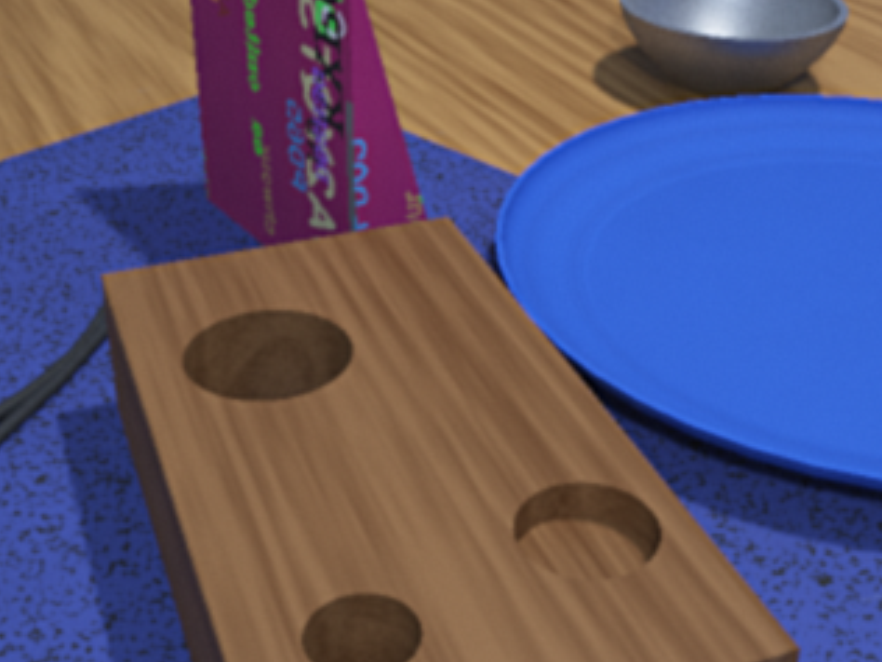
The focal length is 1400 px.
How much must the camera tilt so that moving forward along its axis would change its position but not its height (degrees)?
32

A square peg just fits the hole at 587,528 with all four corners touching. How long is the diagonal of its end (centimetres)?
3.0

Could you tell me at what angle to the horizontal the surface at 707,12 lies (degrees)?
52

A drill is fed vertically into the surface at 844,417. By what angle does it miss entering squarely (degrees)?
0

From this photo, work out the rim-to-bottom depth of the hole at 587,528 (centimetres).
0.9

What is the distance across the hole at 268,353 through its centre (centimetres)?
4.0

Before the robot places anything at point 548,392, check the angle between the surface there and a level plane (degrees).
0

